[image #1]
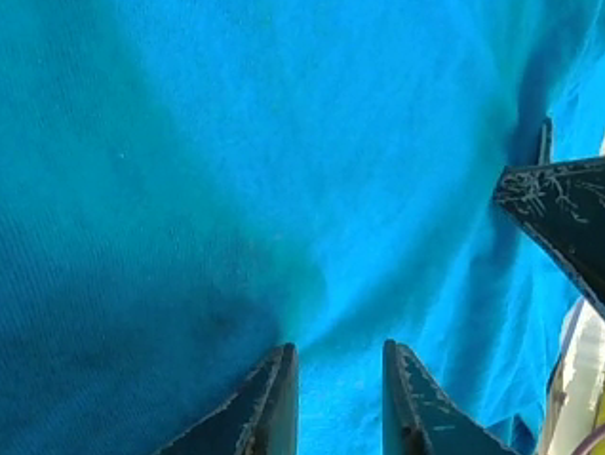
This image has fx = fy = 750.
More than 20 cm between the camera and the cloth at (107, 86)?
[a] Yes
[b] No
[b] No
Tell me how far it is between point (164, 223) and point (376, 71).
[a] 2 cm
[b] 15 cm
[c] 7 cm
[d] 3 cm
[c] 7 cm
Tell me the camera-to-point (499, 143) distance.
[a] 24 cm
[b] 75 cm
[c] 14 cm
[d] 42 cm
[a] 24 cm
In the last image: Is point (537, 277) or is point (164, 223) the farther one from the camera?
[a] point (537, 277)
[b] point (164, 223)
[a] point (537, 277)
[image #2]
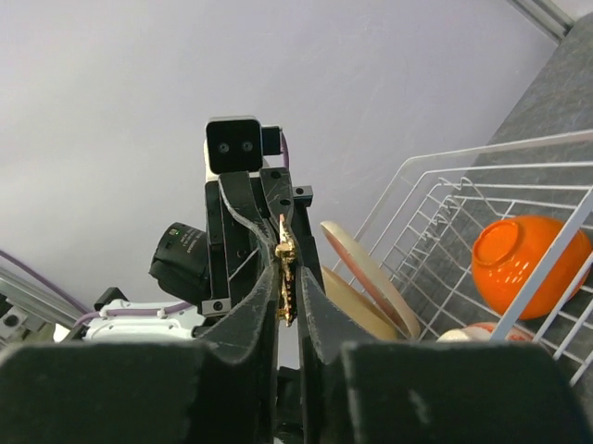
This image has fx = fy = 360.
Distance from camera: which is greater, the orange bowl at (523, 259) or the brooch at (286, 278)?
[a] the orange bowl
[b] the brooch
[a] the orange bowl
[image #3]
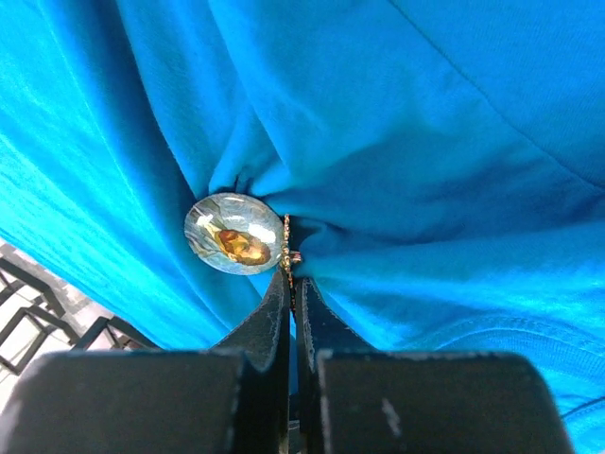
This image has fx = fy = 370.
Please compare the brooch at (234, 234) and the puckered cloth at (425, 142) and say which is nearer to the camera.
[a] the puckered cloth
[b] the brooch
[a] the puckered cloth
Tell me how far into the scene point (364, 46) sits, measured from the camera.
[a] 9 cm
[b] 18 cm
[a] 9 cm
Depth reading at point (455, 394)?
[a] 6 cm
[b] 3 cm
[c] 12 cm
[b] 3 cm
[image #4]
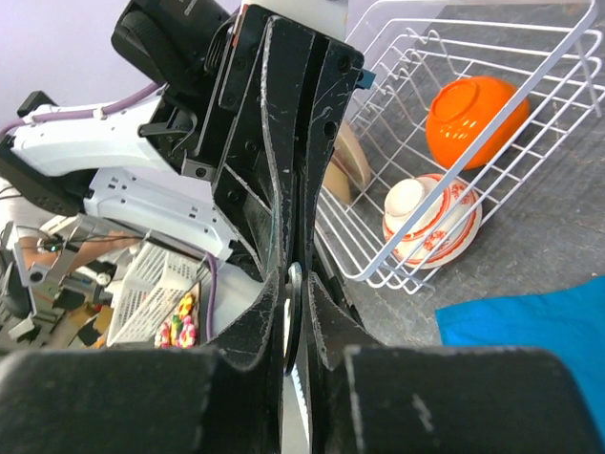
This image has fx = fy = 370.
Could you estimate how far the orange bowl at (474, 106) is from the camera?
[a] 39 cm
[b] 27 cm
[a] 39 cm
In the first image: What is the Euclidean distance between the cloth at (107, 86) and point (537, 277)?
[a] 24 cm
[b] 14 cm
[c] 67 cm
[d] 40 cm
[a] 24 cm
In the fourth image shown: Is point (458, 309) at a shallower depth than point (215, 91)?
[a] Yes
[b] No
[b] No
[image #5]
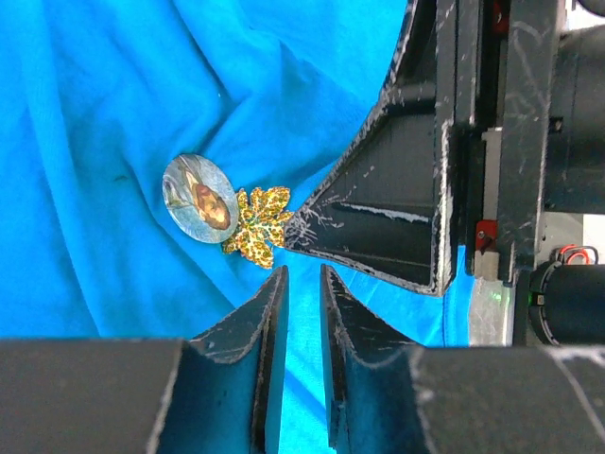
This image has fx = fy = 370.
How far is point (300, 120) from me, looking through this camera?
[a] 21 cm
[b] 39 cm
[a] 21 cm
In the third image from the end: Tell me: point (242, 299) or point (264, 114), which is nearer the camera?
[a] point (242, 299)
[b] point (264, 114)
[b] point (264, 114)
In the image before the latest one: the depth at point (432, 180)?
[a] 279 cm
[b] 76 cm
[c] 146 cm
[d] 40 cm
[d] 40 cm
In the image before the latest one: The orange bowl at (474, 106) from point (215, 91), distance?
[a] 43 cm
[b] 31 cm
[b] 31 cm
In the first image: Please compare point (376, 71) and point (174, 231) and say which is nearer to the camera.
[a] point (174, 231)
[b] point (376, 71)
[a] point (174, 231)
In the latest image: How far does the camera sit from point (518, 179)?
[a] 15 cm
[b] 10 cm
[b] 10 cm
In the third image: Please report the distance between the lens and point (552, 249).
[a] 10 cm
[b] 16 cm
[a] 10 cm
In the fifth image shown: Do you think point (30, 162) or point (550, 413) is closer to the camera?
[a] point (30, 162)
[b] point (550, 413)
[b] point (550, 413)
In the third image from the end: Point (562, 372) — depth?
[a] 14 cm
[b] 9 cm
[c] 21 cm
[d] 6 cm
[a] 14 cm
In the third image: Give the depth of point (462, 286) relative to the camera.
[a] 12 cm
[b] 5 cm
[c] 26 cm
[a] 12 cm
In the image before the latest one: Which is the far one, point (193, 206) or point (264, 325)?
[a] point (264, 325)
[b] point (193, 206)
[b] point (193, 206)
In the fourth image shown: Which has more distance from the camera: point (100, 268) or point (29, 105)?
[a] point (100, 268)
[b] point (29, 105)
[a] point (100, 268)
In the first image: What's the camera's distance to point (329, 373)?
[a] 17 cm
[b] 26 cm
[a] 17 cm
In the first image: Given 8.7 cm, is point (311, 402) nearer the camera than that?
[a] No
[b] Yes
[a] No
